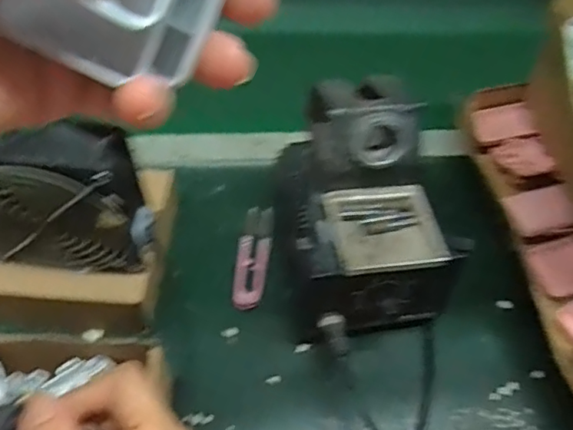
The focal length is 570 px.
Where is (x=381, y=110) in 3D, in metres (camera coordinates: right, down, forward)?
(0.065, -0.071, 0.385)

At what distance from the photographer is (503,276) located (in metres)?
0.50

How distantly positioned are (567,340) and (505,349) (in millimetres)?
52

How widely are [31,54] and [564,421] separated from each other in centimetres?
43.5

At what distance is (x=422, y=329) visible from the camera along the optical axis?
1.541 ft

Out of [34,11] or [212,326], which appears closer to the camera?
[34,11]

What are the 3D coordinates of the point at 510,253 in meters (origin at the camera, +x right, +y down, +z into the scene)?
(0.198, 0.034, 0.499)

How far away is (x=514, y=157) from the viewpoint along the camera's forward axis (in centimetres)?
55.3

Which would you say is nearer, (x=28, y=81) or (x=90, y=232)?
(x=28, y=81)

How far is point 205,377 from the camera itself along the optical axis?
0.43 m

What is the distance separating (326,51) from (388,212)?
0.30 metres

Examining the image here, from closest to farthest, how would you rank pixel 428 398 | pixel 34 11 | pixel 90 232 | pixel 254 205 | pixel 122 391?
pixel 34 11 → pixel 122 391 → pixel 90 232 → pixel 428 398 → pixel 254 205

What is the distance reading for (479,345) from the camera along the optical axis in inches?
18.30

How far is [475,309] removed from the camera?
1.584 ft

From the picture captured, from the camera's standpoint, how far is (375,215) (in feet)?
1.34

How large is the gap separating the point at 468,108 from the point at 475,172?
0.267ft

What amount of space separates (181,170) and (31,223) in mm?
184

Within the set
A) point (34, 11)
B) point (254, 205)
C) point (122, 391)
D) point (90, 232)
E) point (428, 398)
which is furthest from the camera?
point (254, 205)

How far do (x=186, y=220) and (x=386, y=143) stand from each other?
0.20 metres

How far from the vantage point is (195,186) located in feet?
1.74

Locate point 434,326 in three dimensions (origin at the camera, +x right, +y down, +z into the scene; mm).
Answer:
(123, 93, 470)

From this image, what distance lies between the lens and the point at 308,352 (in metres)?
0.45

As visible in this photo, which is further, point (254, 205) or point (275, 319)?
point (254, 205)
